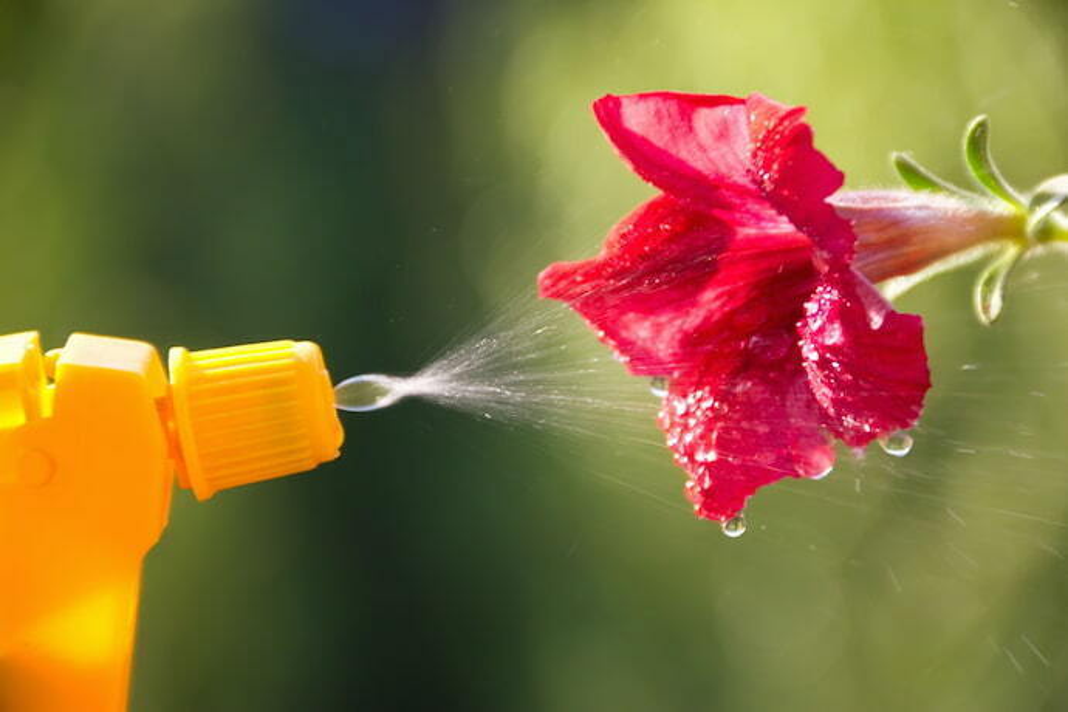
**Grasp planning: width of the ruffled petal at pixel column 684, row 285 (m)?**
0.023 metres

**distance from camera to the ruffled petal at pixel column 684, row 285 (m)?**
0.268 metres

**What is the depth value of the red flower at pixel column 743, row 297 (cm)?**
26.2 centimetres

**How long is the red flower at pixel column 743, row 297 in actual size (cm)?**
5.4 centimetres

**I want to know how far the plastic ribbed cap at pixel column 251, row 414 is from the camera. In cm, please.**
25.5 centimetres

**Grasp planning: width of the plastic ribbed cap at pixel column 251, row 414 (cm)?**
2.1 centimetres

